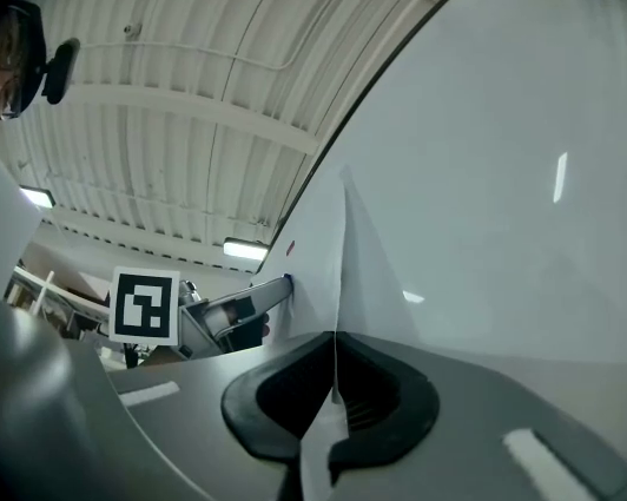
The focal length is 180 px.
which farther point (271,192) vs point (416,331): point (271,192)
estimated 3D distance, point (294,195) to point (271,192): 214 mm
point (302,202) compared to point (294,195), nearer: point (302,202)
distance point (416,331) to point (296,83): 1491 mm
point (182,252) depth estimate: 2112 mm
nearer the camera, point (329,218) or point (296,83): point (329,218)
